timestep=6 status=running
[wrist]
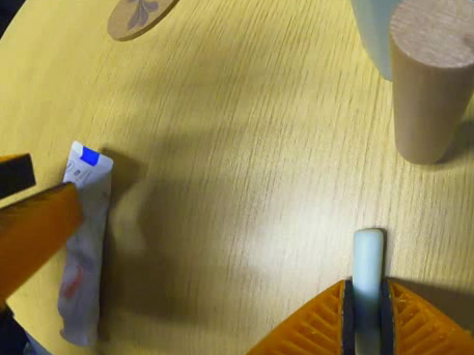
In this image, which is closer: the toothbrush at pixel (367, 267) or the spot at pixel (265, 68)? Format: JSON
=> {"estimate": "toothbrush at pixel (367, 267)"}
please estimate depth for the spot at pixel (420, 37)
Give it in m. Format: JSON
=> {"estimate_m": 0.052}
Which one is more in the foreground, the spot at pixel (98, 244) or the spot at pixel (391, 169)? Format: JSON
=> {"estimate": "spot at pixel (391, 169)"}
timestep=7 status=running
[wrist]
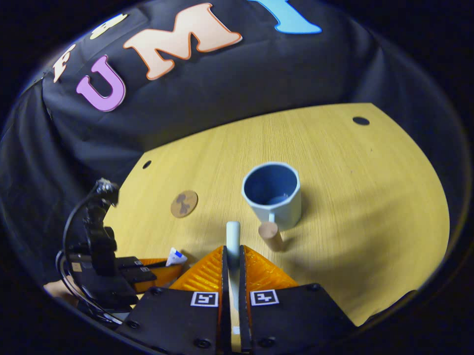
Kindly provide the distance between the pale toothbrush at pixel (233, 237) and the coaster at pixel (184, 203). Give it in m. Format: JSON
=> {"estimate_m": 0.274}
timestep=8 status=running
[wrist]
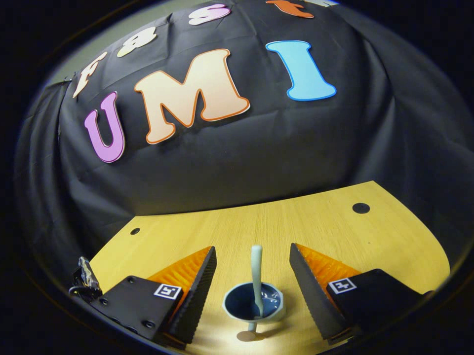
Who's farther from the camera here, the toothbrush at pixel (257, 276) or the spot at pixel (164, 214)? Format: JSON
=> {"estimate": "spot at pixel (164, 214)"}
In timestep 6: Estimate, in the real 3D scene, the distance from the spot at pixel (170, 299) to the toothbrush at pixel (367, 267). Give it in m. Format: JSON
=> {"estimate_m": 0.115}
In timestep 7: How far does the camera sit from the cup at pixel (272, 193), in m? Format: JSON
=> {"estimate_m": 0.283}
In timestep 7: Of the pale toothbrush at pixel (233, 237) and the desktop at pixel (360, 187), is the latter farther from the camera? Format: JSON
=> {"estimate": true}
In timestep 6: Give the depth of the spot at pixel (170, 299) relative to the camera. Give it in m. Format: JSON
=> {"estimate_m": 0.184}
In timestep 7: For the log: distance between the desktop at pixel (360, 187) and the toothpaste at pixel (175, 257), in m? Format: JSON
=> {"estimate_m": 0.384}
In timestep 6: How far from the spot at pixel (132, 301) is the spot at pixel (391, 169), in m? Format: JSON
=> {"estimate_m": 0.181}
